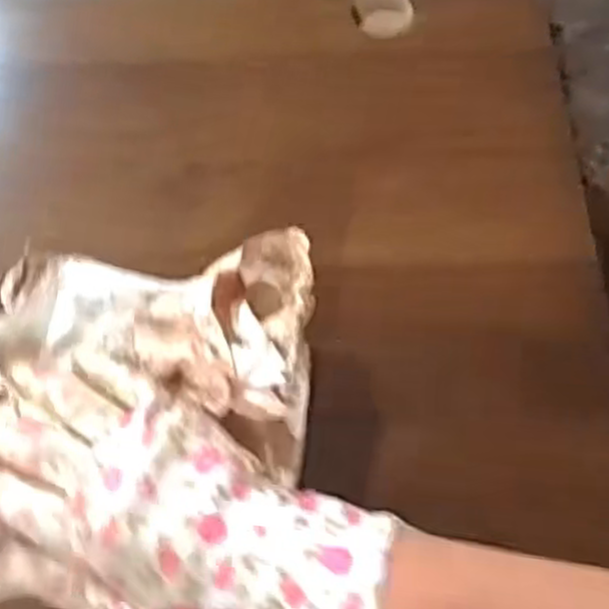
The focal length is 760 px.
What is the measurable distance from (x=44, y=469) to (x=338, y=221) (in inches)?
7.90

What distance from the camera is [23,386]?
340 mm

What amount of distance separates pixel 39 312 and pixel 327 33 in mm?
232

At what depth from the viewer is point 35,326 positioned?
1.200ft

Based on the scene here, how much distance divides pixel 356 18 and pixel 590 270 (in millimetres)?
191

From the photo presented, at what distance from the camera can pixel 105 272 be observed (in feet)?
1.234

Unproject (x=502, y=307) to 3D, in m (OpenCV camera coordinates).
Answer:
(0.091, 0.001, 0.402)

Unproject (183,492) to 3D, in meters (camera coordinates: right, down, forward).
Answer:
(-0.052, 0.077, 0.314)

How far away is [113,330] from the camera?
14.79 inches

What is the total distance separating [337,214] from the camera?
0.420m

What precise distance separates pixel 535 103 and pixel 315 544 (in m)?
0.278

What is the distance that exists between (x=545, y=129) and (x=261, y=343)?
0.212 metres

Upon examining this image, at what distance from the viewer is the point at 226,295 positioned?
36.6 cm

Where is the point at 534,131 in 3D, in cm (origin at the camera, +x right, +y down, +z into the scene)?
(11.8, -9.4, 44.7)

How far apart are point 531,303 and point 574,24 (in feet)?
1.033

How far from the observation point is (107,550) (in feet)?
0.994

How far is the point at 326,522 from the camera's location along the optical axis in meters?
0.319

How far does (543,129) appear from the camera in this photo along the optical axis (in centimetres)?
44.7
